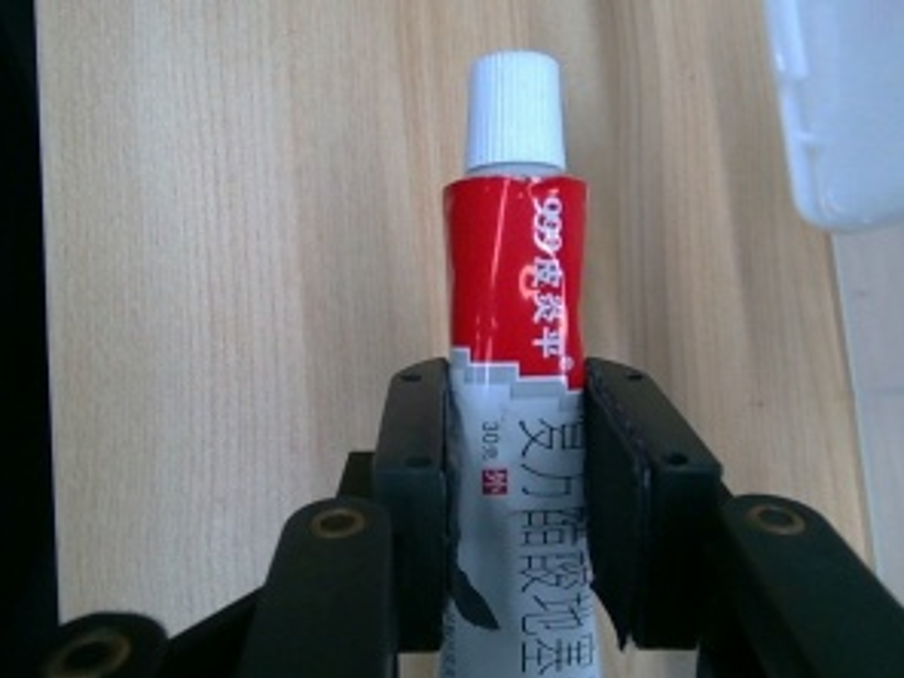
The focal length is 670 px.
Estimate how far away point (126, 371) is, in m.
0.15
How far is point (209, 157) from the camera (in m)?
0.15
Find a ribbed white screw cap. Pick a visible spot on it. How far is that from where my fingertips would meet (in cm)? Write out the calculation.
Where the fingertips would meet: pixel (512, 417), depth ≈ 11.2 cm
Ribbed white screw cap: pixel (517, 126), depth ≈ 9.6 cm
Ahead = object depth − fingertip depth = 9.6 − 11.2 = -1.6 cm
Right of the fingertips ≈ -0.1 cm
Down from the fingertips ≈ -4.3 cm
Total distance = √(ahead² + right² + down²) = √((-1.6)² + (-0.1)² + (-4.3)²) = 4.6 cm
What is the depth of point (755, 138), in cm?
16.0
